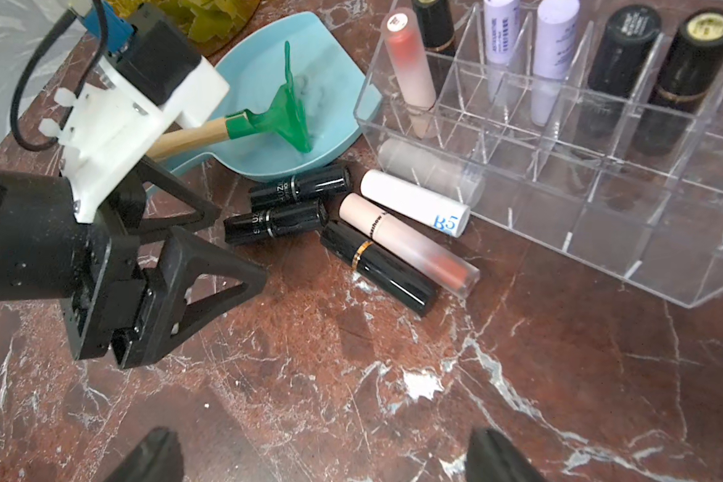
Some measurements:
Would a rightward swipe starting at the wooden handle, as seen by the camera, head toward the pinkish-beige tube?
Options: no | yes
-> yes
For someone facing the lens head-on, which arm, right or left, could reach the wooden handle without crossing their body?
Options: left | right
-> right
